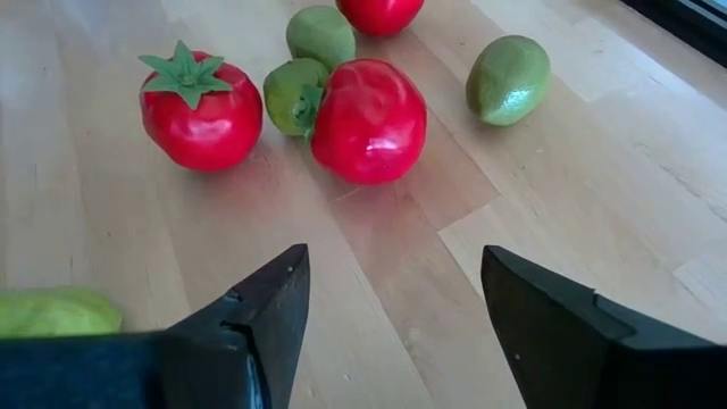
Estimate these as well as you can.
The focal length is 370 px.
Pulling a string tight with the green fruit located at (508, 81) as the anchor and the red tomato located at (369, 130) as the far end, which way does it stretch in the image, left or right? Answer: Left
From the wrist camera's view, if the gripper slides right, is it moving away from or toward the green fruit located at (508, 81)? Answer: Toward
